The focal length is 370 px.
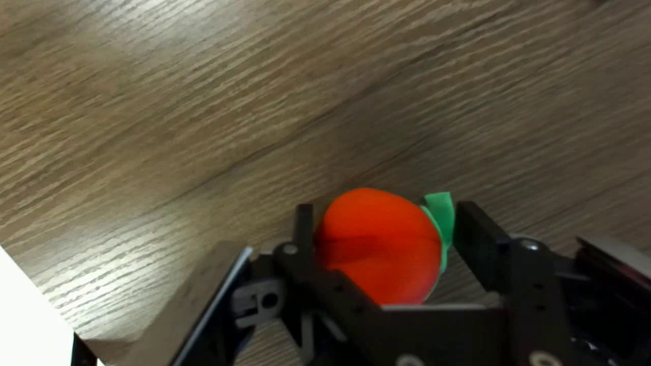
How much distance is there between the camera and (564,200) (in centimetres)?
18.2

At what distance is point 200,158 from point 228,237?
0.139ft

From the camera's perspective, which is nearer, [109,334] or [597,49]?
[597,49]

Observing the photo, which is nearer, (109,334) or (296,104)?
(296,104)

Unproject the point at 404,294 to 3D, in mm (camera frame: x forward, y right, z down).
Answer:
(143, 30, 42)

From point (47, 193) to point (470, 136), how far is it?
20.5cm

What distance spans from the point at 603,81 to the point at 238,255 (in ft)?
0.565

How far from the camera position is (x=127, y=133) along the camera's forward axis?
173 millimetres

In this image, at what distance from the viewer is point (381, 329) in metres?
0.080

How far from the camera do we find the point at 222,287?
10.2 cm

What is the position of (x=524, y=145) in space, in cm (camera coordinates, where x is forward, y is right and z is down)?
(17.5, 9.3, -1.8)

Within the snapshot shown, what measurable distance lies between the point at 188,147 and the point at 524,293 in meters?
0.147

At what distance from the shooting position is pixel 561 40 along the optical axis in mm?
161

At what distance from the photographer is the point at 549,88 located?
0.546ft

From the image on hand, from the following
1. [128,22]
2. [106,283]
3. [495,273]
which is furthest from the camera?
[106,283]

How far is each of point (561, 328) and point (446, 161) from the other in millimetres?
107

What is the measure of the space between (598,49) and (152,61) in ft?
0.637

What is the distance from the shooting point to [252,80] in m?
0.166

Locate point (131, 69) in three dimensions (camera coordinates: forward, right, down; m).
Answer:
(0.164, -0.085, -0.050)

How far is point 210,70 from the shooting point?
0.164 m

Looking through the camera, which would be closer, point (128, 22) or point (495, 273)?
point (495, 273)

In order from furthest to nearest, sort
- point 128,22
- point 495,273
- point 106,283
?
point 106,283
point 128,22
point 495,273

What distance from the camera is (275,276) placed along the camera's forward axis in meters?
0.115
